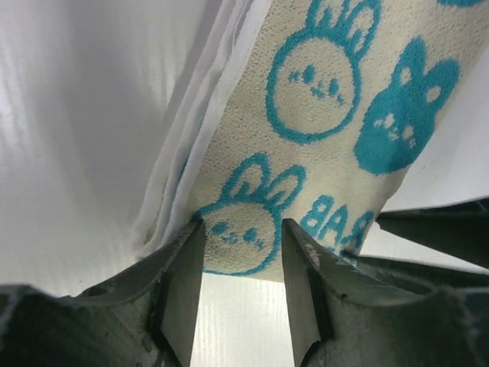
left shift needed to align gripper with the towel at (311, 141)? -> nope
In the direction the gripper is pointing, how far off is the towel at (311, 141)? -> Something like 3.1 cm.
